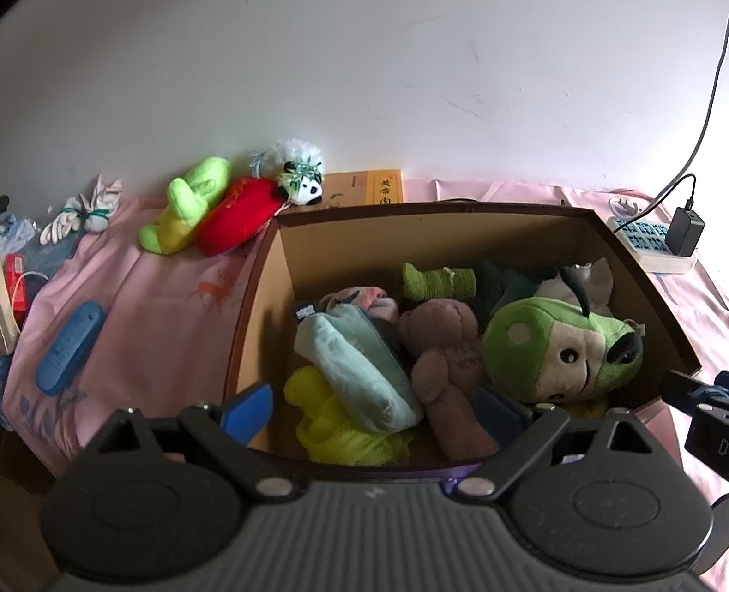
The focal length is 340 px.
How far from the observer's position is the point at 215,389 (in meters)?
0.296

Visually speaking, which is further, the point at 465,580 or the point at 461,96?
the point at 461,96

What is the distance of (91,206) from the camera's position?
0.491 metres

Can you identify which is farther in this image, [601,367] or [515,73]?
[515,73]

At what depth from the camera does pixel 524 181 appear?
52.9 centimetres

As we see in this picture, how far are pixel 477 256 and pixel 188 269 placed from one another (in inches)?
14.31

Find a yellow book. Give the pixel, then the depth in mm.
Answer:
[370, 193], 493 mm

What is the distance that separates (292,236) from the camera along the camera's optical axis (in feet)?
0.994

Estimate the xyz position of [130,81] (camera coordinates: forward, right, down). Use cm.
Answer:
(39.3, -39.2, -35.9)

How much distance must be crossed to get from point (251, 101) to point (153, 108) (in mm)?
181

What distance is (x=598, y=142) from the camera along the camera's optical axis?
456 millimetres

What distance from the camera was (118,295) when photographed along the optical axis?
15.03 inches

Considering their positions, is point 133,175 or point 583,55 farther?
point 133,175

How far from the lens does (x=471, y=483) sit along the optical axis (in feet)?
0.204

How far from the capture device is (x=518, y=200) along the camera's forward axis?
19.13 inches

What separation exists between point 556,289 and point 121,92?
0.689 m

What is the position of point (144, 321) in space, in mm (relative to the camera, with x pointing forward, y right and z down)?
(363, -271, 30)

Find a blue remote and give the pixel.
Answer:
(69, 346)

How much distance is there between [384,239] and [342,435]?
0.571ft
